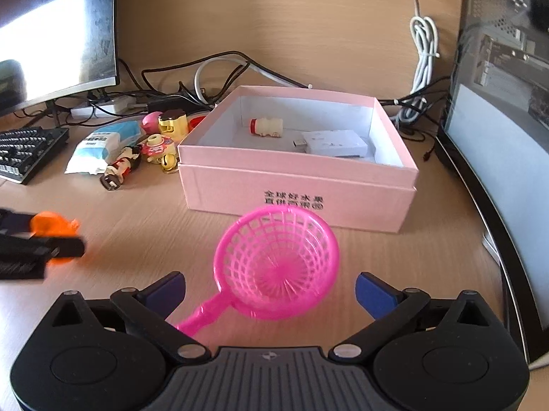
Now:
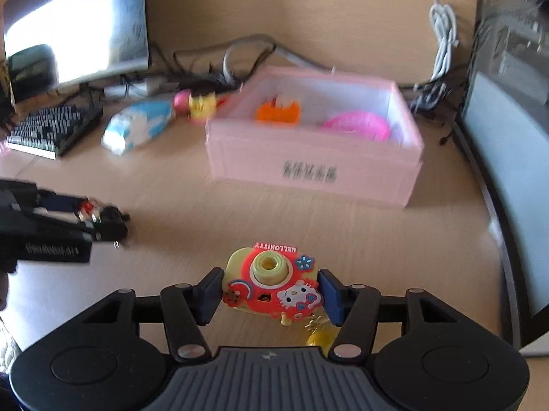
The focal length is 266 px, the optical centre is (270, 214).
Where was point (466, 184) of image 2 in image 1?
[454, 199]
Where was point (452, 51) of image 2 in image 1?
[432, 64]
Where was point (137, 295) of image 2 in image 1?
hidden
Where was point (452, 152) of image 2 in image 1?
[436, 168]
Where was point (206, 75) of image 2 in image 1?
[176, 95]
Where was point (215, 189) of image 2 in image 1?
[189, 221]
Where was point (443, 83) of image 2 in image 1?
[423, 97]
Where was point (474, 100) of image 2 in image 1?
[457, 112]
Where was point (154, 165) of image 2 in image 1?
[122, 193]
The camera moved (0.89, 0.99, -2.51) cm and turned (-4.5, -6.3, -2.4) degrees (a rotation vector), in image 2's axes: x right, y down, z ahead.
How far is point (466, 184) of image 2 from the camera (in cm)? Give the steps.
Match in image 1: (454, 199)
Lens distortion: too large to triangulate
Depth by eye ≈ 25.8 cm
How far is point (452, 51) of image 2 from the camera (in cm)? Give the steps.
Match in image 1: (432, 64)
Lens distortion: too large to triangulate
Depth by eye ≈ 28.0 cm
